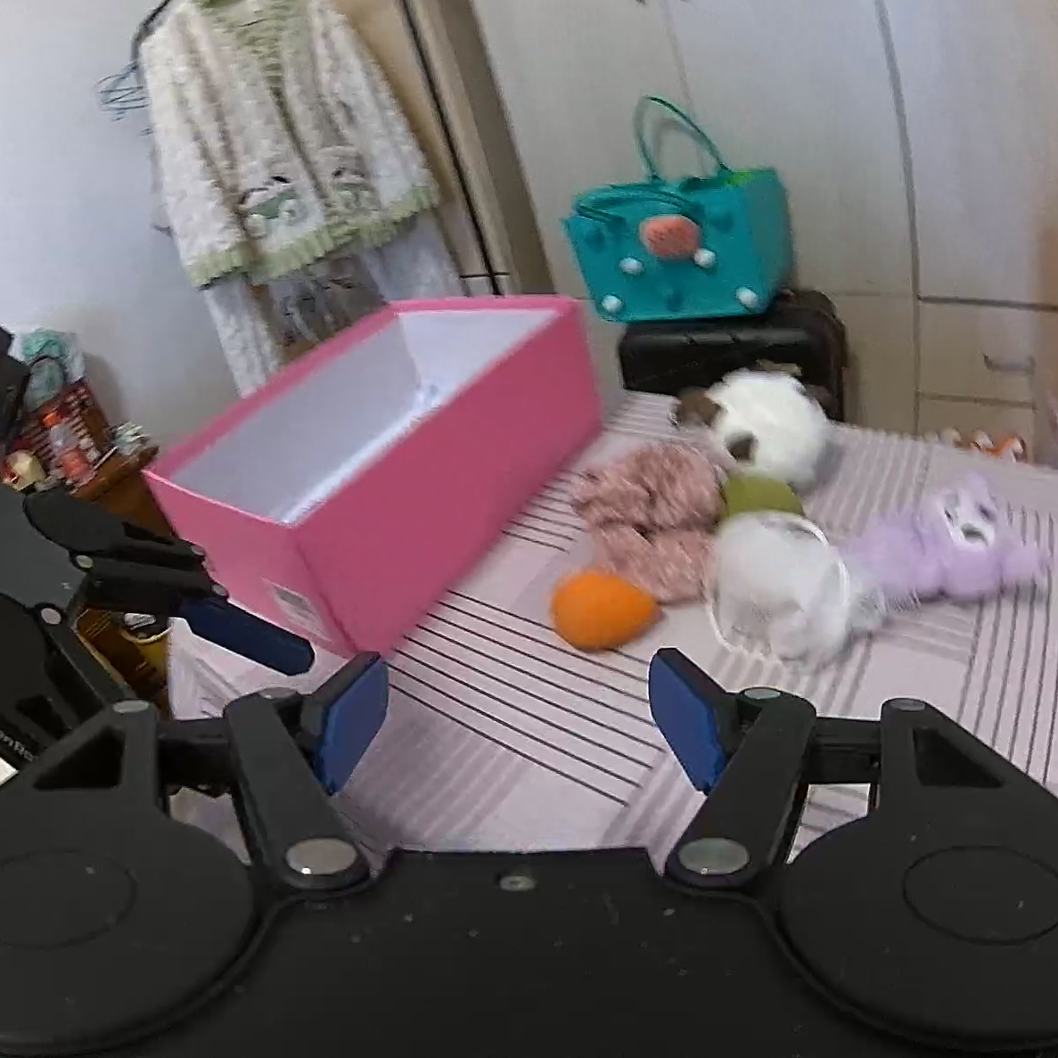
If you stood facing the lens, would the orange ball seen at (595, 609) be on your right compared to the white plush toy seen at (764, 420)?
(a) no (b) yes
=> b
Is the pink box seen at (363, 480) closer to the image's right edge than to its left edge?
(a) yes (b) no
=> b
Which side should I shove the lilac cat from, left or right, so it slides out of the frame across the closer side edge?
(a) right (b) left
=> b
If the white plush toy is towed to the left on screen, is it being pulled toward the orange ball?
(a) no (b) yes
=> b
